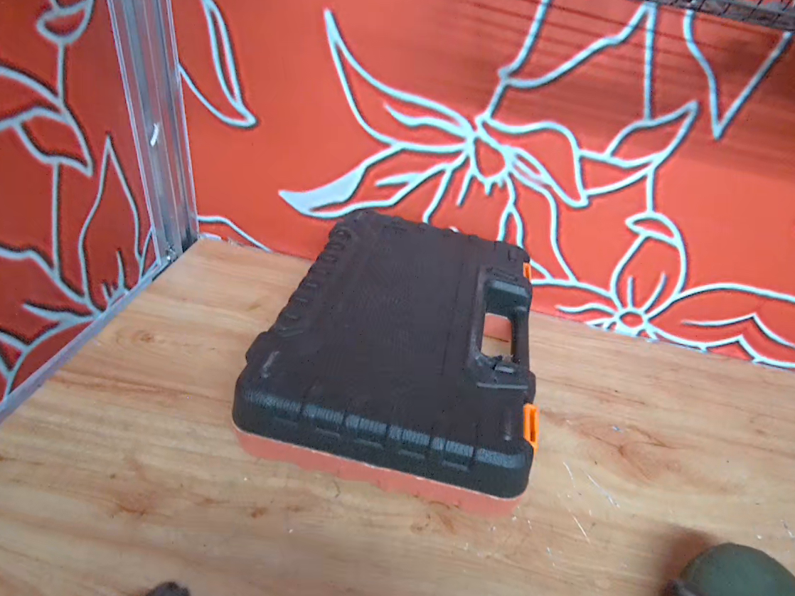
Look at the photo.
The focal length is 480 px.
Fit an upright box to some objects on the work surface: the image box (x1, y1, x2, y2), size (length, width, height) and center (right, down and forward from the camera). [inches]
black plastic tool case: [233, 213, 538, 511], [9.7, 7.2, 2.4], [0.4, 1.4, 15.2] in

